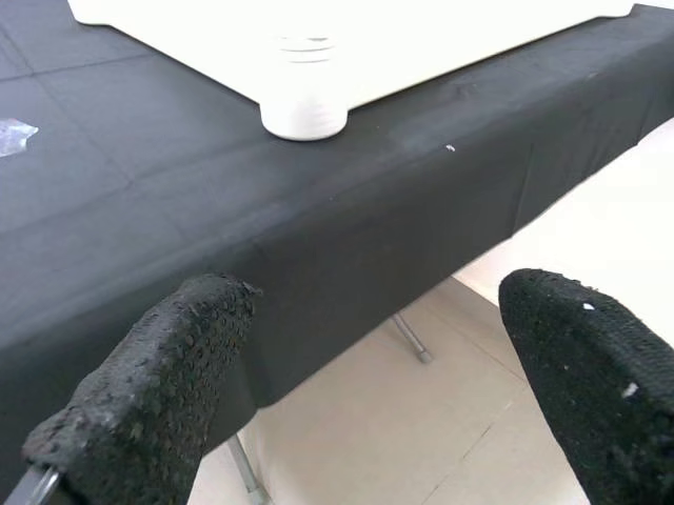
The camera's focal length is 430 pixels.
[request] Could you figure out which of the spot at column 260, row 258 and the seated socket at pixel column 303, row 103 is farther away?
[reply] The seated socket at pixel column 303, row 103.
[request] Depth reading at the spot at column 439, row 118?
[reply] 10.4 inches.
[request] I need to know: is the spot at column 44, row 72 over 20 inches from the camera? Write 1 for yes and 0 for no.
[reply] 0
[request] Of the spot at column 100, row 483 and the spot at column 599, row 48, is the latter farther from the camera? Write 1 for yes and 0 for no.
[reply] 1
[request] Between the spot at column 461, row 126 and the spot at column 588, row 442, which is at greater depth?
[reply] The spot at column 461, row 126.
